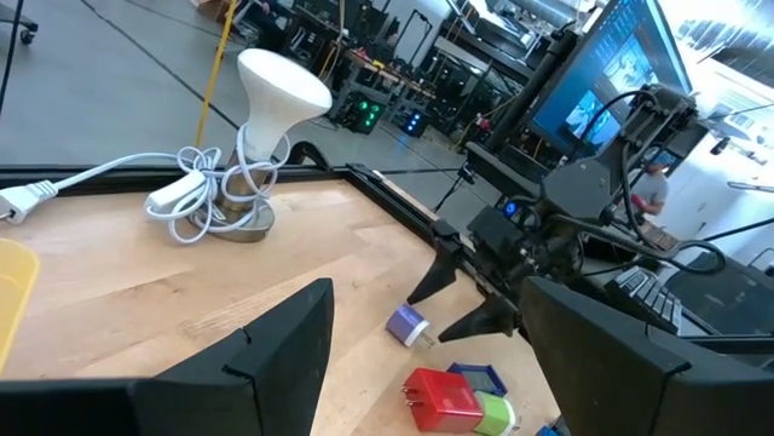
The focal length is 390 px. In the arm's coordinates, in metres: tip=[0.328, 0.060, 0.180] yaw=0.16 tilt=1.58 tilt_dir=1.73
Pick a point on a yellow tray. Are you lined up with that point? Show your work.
Yellow tray: at (19, 277)
Where the gripper would land if lowered vertically: below the image
Error right in the image ≈ -0.139 m
Error up in the image ≈ 0.066 m
Image right, in the arm's axes = (cos(yaw), sin(yaw)) = (cos(0.16), sin(0.16)) = (0.987, 0.159)
Image up, in the arm's axes = (-sin(yaw), cos(yaw)) = (-0.159, 0.987)
Move = error right × image right + error up × image up = -0.139 × (0.987, 0.159) + 0.066 × (-0.159, 0.987) = (-0.148, 0.043) m
Goal = tip + move = (0.328, 0.060) + (-0.148, 0.043) = (0.180, 0.103) m
Length of the move = √((-0.148)² + 0.043²) = 0.154 m
Lined up (within 0.02 m)? 0.154 ≥ 0.02, so no
